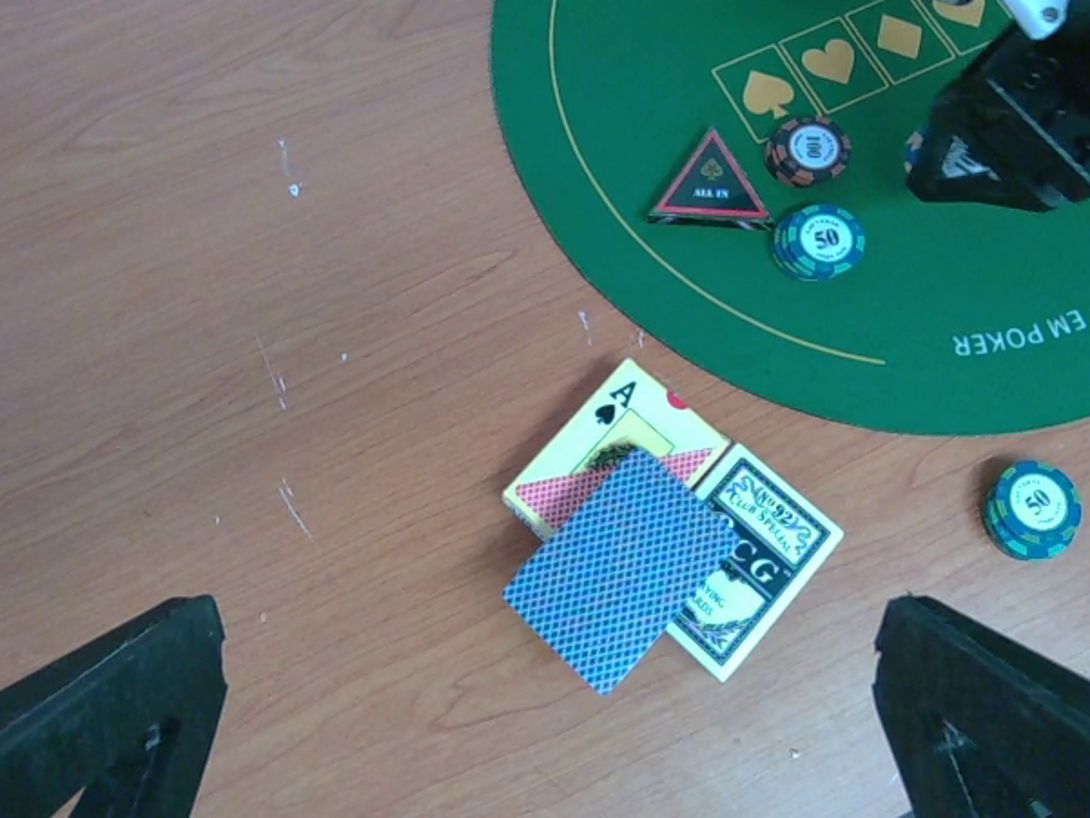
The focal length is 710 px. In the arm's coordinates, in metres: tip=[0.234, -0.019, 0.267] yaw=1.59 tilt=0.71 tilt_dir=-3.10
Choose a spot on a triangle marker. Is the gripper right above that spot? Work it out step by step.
Triangle marker: at (710, 191)
Spot straight below the gripper: (561, 605)
Gap right in the picture: about 0.082 m
Gap up in the picture: about 0.214 m
Picture right, in the arm's axes = (cos(yaw), sin(yaw)) = (cos(1.59), sin(1.59)) = (-0.019, 1.000)
Picture up, in the arm's axes = (-sin(yaw), cos(yaw)) = (-1.000, -0.019)
Move = gap right * picture right + gap up * picture up = 0.082 * (-0.019, 1.000) + 0.214 * (-1.000, -0.019) = (-0.216, 0.078) m
Target = tip + move = (0.234, -0.019) + (-0.216, 0.078) = (0.018, 0.059) m
Length of the move = sqrt((-0.216)^2 + 0.078^2) = 0.230 m
Lined up (within 0.02 m)? 0.230 >= 0.02, so no
